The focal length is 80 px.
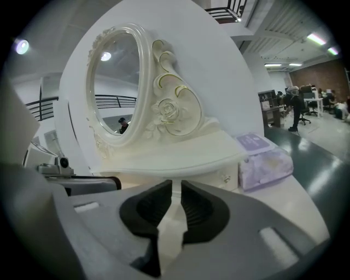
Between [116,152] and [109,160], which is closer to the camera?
[116,152]

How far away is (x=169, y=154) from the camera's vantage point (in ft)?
0.62

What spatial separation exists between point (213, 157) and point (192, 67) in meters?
0.25

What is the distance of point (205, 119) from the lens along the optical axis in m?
0.21

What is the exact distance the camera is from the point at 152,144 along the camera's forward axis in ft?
0.95

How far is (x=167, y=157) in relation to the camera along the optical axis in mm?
172

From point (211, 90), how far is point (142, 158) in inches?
10.87

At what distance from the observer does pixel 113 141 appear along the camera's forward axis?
1.125 feet

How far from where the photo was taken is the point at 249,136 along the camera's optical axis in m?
0.16

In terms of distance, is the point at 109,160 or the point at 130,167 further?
the point at 109,160

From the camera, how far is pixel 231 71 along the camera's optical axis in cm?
16.9

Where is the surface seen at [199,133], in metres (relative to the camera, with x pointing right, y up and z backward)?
(0.068, 0.018, -0.224)

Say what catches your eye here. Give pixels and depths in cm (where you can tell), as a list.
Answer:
- small knob (225, 178): 11.9 cm
- lilac tissue pack (263, 159)
- mirror shelf (180, 153)

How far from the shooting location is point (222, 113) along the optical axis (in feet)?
0.69

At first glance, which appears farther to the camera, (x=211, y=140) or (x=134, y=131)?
(x=134, y=131)

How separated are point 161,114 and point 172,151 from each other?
0.343ft

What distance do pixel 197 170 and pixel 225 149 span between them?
0.06 metres

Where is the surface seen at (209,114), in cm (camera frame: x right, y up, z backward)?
(9.6, 7.5, -22.0)
